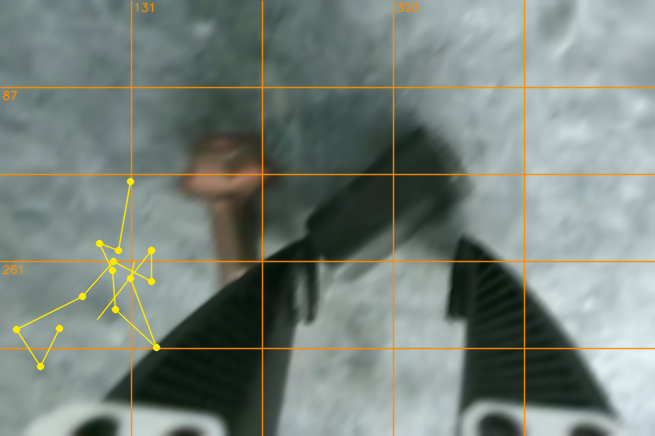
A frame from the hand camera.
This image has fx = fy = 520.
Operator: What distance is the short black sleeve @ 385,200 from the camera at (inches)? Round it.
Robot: 4
